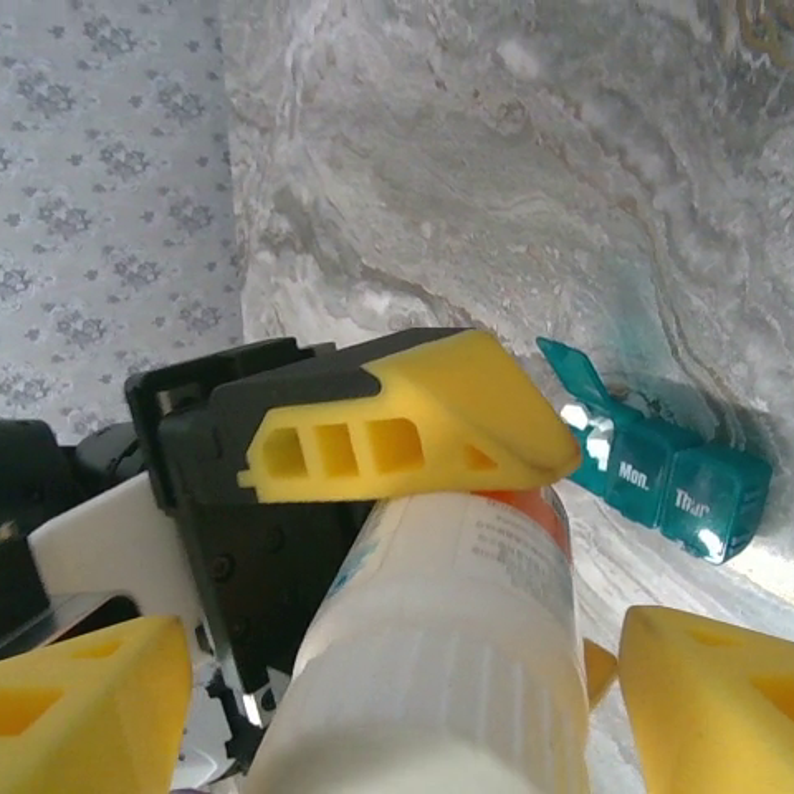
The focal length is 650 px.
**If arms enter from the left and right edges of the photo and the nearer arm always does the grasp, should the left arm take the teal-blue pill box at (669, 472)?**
no

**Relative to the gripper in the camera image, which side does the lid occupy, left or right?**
right

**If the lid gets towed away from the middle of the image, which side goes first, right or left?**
right

